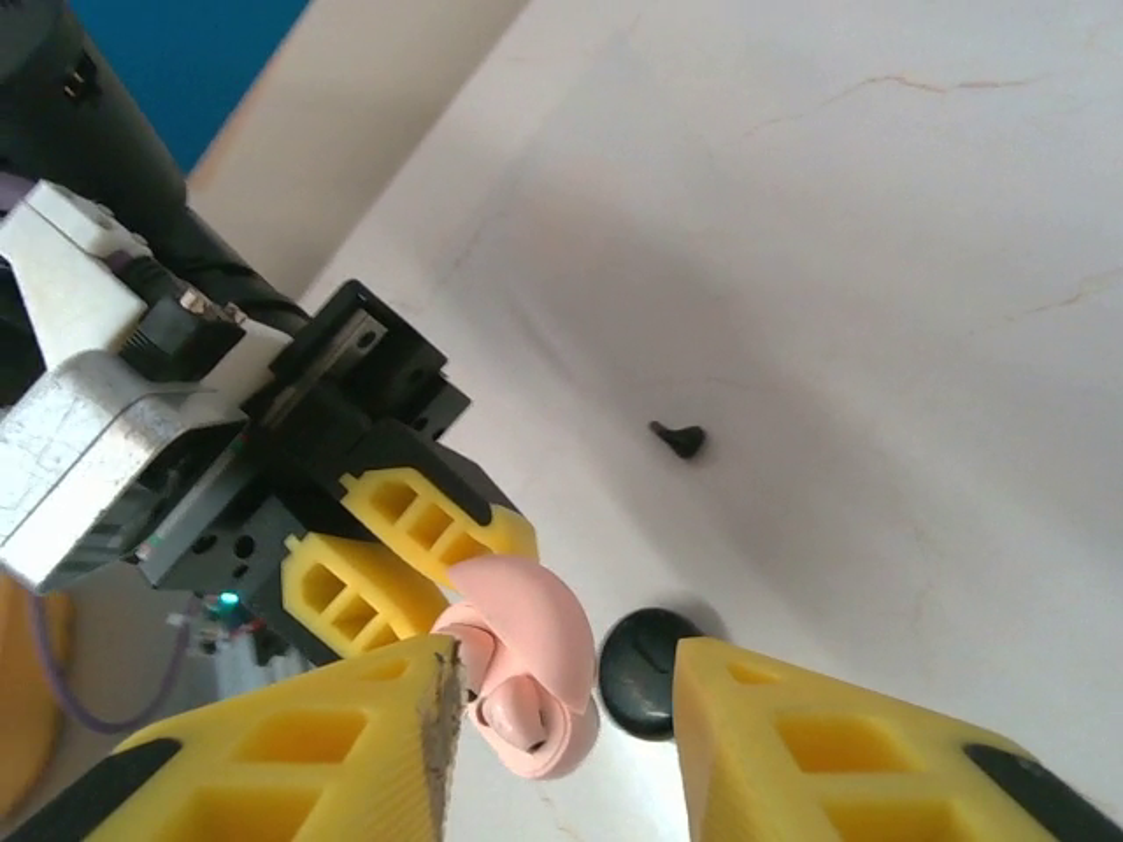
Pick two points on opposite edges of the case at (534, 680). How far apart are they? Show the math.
Real size ~ 5.0 cm
Endpoints: (480, 559), (573, 765)
Apparent size = sqrt((573 - 480)**2 + (765 - 559)**2) = 226 px
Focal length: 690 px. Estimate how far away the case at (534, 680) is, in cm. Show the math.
Distance = focal length * real size / apparent size = 690 * 5.0 / 226 = 15.3 cm
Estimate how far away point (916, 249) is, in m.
0.282
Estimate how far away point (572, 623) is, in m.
0.149
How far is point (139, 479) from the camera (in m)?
0.125
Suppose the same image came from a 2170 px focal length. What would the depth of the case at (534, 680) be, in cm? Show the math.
Distance = focal length * real size / apparent size = 2170 * 5.0 / 226 = 48.0 cm
